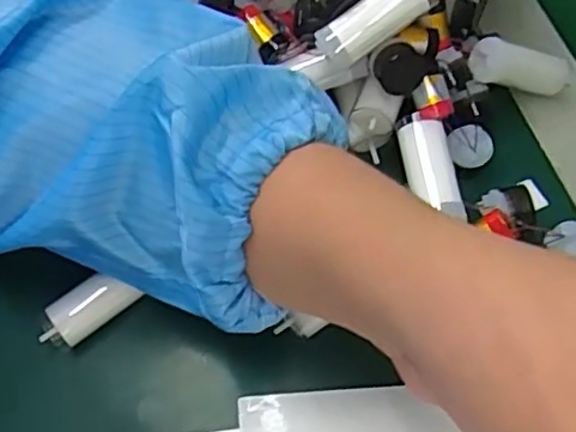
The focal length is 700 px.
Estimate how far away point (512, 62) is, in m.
0.331
